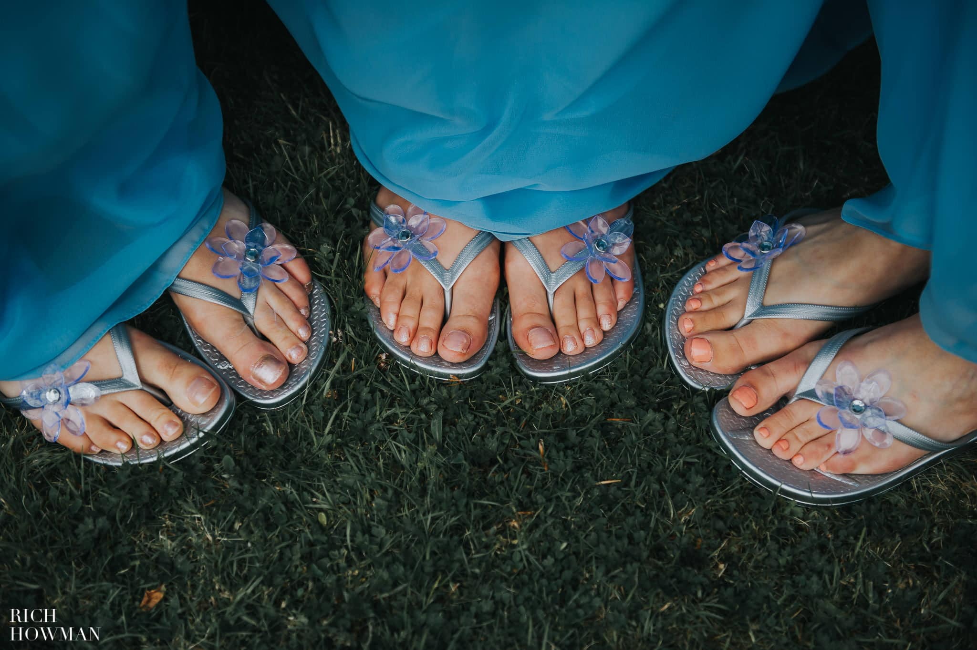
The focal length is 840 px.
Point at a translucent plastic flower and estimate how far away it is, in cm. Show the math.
Position in the image: (858, 407)
Edge pixels: (836, 371), (882, 447)
Size in the image = sqrt((882 - 836)**2 + (447 - 371)**2) = 89 px
Real size ~ 6.0 cm
Distance = focal length * real size / size in the image = 840 * 6.0 / 89 = 56.6 cm
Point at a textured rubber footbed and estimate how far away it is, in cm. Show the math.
Position in the image: (192, 428)
Edge pixels: (99, 463), (231, 390)
Size in the image = sqrt((231 - 99)**2 + (463 - 390)**2) = 151 px
Real size ~ 10.3 cm
Distance = focal length * real size / size in the image = 840 * 10.3 / 151 = 57.3 cm
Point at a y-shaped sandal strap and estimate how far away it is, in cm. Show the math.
Position in the image: (892, 425)
Edge pixels: (812, 360), (945, 450)
Size in the image = sqrt((945 - 812)**2 + (450 - 360)**2) = 161 px
Real size ~ 11.2 cm
Distance = focal length * real size / size in the image = 840 * 11.2 / 161 = 58.4 cm
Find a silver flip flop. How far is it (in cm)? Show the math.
Position in the image: (246, 309)
Edge pixels: (176, 278), (313, 378)
Size in the image = sqrt((313 - 176)**2 + (378 - 278)**2) = 170 px
Real size ~ 12.2 cm
Distance = focal length * real size / size in the image = 840 * 12.2 / 170 = 60.3 cm
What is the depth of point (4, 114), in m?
0.450
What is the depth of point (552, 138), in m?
0.530
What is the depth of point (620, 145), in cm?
53.5
